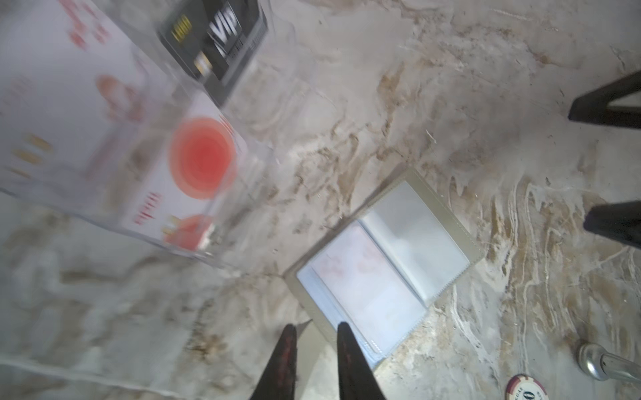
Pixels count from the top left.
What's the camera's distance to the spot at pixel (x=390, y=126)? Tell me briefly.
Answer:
About 0.246 m.
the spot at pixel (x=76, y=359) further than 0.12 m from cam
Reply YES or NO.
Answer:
YES
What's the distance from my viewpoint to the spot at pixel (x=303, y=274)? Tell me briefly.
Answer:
Somewhere near 0.193 m.
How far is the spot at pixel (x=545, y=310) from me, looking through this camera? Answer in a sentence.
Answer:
The camera is 0.222 m from the spot at pixel (x=545, y=310).
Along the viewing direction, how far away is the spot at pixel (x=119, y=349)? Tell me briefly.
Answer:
Around 0.170 m.
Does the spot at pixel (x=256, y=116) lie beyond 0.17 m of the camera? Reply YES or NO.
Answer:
YES
